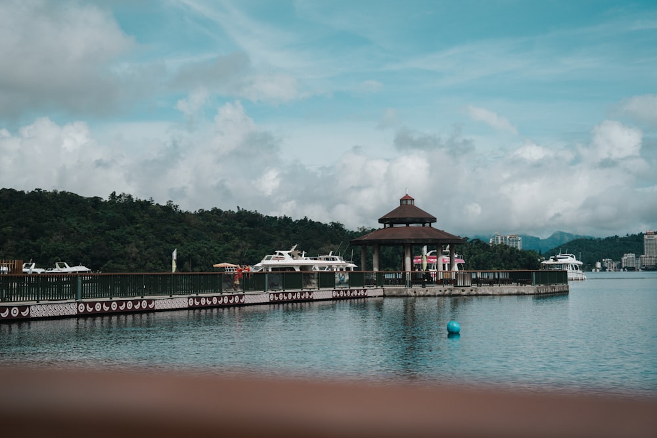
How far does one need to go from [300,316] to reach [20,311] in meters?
15.0

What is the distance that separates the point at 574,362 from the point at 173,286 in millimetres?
27938

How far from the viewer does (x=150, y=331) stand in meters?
29.3

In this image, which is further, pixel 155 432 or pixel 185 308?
pixel 185 308

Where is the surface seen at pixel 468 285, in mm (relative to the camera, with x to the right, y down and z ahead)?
(13340, 6403, 63688)

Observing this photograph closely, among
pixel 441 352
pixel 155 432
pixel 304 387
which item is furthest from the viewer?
pixel 441 352

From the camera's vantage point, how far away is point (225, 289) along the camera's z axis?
154ft

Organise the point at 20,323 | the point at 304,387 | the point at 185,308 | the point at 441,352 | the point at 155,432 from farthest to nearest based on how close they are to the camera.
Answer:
the point at 185,308 > the point at 20,323 > the point at 441,352 > the point at 304,387 > the point at 155,432

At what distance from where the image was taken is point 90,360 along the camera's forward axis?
2067 centimetres

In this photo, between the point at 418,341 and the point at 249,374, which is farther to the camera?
the point at 418,341

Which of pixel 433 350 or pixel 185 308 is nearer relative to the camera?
pixel 433 350

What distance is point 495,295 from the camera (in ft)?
208

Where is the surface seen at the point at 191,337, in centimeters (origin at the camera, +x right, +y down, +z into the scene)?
(-559, 486, 2722)

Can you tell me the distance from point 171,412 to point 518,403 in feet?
24.5

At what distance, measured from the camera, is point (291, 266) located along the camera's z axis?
216ft

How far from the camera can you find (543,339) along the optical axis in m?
27.9

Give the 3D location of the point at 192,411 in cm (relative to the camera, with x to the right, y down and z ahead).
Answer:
(-277, 391, 1354)

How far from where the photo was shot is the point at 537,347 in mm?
25422

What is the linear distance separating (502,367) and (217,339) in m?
11.7

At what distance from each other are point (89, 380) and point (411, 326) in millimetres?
19034

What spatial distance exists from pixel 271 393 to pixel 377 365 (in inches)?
232

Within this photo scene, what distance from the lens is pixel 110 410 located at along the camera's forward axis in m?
13.5

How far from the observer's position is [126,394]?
590 inches
